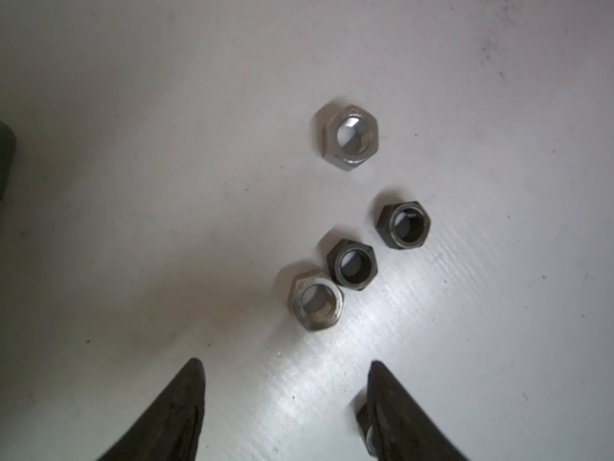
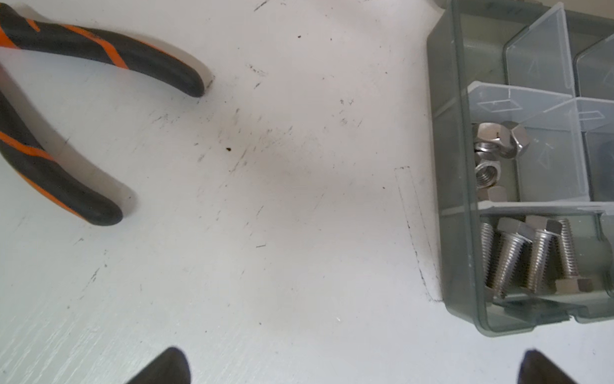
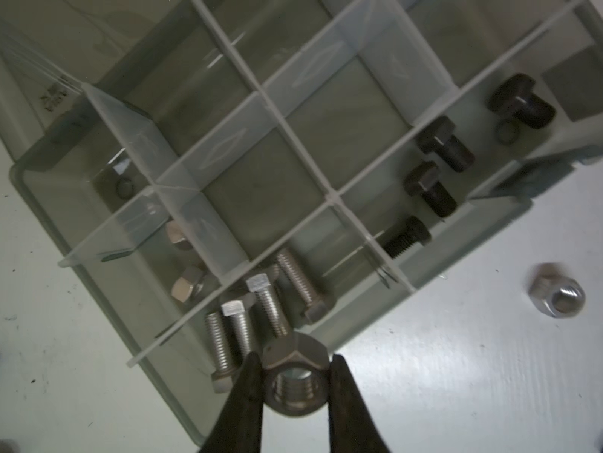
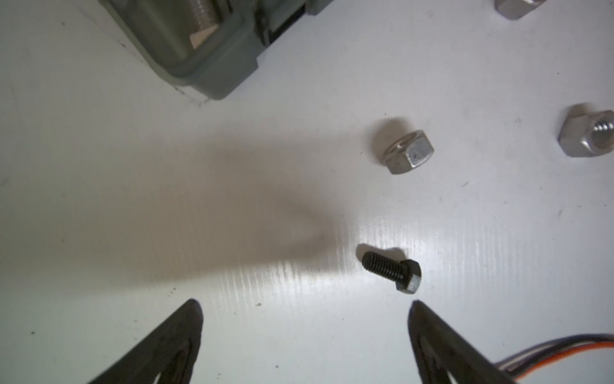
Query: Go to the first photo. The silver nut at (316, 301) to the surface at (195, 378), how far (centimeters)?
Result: 5.9
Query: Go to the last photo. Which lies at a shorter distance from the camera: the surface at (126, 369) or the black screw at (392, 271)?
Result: surface at (126, 369)
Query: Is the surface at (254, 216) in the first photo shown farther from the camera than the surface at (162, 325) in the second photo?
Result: No.
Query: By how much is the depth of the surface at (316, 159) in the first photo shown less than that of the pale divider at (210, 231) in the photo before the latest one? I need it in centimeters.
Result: 3.2
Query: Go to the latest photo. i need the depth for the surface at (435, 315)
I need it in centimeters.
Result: 8.3
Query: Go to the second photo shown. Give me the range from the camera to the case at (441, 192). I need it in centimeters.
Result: 21.7
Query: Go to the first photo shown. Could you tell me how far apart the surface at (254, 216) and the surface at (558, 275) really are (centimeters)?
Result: 16.5
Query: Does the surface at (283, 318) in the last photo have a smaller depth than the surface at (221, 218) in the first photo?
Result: No.
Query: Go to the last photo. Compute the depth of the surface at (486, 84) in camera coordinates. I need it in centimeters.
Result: 12.5
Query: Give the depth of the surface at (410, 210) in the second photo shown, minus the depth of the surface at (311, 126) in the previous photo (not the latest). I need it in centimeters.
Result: 4.6
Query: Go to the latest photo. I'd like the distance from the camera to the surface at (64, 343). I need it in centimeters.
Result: 13.2
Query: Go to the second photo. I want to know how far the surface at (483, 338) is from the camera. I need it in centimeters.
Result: 21.7
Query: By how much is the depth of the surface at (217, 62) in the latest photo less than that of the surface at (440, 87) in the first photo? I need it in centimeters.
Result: 5.5
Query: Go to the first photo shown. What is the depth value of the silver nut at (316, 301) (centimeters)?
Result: 12.4
